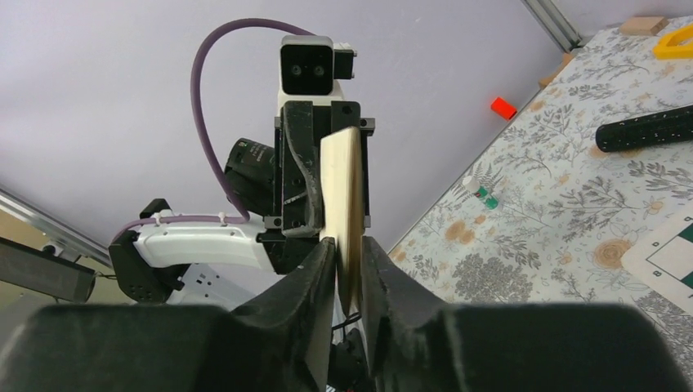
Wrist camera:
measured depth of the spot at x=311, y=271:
102 mm.
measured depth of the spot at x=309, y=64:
279 mm.
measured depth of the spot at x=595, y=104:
567 mm.
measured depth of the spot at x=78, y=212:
768 mm.
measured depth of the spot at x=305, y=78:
285 mm.
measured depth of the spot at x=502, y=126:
828 mm.
